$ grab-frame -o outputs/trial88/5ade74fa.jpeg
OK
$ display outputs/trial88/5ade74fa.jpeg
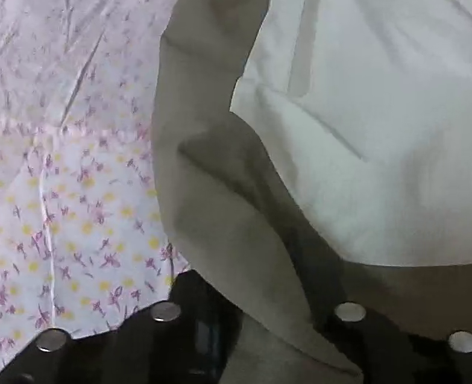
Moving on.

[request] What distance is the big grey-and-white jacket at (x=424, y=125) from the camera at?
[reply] 18.5 cm
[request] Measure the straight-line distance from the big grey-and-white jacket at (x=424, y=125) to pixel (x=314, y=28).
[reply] 9.9 cm
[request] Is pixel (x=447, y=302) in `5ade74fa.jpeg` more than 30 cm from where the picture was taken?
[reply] no
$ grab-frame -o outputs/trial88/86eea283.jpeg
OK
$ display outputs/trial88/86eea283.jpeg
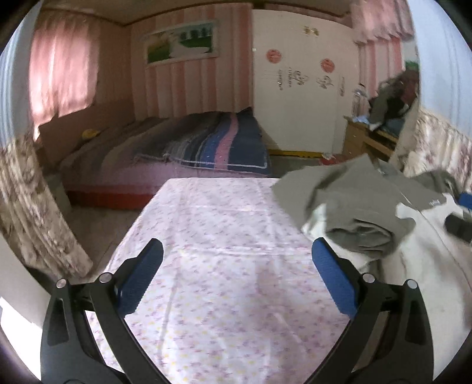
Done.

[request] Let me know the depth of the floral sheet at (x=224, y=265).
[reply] 20.0 cm
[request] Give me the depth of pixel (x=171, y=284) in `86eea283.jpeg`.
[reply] 17.4 cm
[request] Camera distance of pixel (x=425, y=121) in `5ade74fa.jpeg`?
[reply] 18.7 cm
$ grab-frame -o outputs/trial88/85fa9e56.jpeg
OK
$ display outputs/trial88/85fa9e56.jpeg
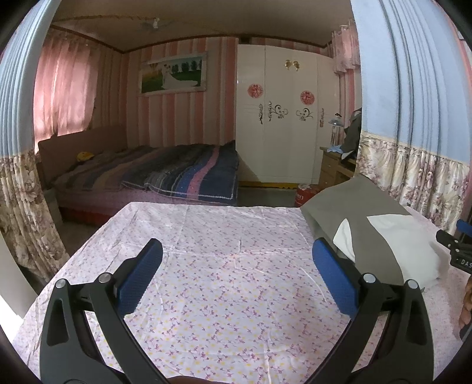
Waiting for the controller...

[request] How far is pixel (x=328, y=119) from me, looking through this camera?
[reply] 238.3 cm
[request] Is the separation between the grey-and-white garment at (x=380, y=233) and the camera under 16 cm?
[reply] no
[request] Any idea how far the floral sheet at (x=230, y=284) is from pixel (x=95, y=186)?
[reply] 167.2 cm
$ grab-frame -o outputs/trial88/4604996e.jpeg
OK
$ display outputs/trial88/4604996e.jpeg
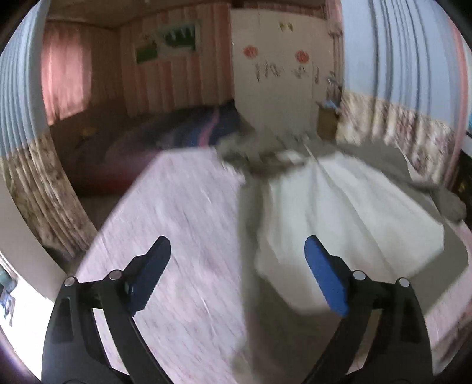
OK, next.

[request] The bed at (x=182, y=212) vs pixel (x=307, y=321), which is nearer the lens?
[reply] pixel (x=307, y=321)
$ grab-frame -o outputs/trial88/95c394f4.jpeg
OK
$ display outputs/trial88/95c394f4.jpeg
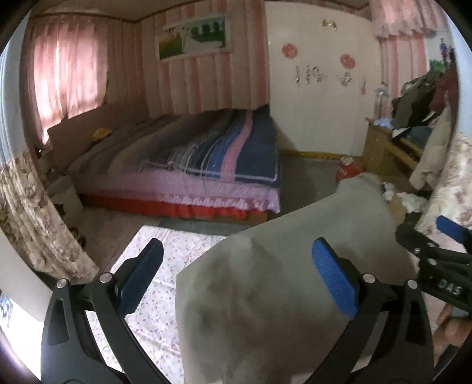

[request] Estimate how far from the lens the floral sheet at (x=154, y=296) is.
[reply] 20.5 cm
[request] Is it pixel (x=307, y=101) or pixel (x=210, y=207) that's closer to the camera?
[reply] pixel (x=210, y=207)
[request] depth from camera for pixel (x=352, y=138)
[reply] 207.8 cm
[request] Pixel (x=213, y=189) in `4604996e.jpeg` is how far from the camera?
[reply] 43.8 cm
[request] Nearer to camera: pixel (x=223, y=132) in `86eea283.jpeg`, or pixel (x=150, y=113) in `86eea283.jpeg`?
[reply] pixel (x=223, y=132) in `86eea283.jpeg`
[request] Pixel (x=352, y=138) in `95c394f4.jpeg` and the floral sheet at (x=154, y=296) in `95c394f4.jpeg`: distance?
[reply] 268.3 cm
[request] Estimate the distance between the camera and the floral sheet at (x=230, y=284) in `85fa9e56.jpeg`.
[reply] 25.5 cm
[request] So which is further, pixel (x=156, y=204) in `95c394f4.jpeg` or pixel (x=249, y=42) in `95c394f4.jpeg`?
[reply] pixel (x=249, y=42) in `95c394f4.jpeg`
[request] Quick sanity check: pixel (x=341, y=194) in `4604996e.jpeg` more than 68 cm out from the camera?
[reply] no
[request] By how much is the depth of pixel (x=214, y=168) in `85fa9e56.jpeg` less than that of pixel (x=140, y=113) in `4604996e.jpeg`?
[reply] 142.0 cm
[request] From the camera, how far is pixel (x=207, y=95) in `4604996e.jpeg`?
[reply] 294.9 cm
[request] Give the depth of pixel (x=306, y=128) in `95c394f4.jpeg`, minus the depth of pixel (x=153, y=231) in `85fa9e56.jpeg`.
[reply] 178.5 cm
